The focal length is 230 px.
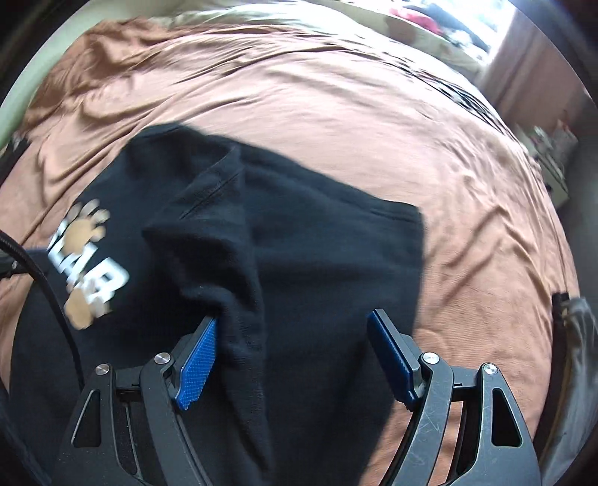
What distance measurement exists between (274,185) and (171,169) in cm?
9.1

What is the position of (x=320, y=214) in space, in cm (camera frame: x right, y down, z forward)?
(1.6, -2.9, 17.4)

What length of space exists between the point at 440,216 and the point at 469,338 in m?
0.124

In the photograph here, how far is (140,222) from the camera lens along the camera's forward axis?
0.504 ft

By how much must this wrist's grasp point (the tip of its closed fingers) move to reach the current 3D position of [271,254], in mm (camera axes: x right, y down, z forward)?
(-18, -36, 25)

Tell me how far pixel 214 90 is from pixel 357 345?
1.243 feet

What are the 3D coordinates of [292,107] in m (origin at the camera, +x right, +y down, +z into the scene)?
(-0.008, -0.189, 0.267)

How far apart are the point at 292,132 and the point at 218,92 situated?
0.158m

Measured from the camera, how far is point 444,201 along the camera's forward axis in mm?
223

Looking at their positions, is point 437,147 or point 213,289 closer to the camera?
point 213,289

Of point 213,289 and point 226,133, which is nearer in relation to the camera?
point 213,289

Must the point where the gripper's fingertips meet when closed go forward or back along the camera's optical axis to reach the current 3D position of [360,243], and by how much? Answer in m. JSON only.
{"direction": "forward", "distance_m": 0.039}

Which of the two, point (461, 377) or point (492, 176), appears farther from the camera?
point (492, 176)

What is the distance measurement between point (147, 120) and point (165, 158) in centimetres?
14.9

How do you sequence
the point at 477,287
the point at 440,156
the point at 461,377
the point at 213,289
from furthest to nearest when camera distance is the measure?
the point at 440,156
the point at 477,287
the point at 213,289
the point at 461,377

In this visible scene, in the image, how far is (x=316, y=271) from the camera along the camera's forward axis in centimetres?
15.2

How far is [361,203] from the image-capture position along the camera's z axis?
7.49 inches

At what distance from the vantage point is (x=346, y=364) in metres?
0.134

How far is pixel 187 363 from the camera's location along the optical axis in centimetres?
7.5

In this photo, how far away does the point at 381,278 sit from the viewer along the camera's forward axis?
15.7 cm

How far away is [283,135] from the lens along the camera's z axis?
23.8 centimetres

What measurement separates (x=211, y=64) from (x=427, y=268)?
501 mm

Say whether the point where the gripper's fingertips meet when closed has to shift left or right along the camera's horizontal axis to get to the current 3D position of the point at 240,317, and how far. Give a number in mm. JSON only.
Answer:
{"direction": "left", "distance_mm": 32}

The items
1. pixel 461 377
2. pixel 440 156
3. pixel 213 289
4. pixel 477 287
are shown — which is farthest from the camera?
pixel 440 156

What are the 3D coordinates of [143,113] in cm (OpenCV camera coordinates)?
(-22.8, -20.6, 24.9)

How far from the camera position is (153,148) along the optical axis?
0.583 feet

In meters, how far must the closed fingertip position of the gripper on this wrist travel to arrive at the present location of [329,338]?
0.025
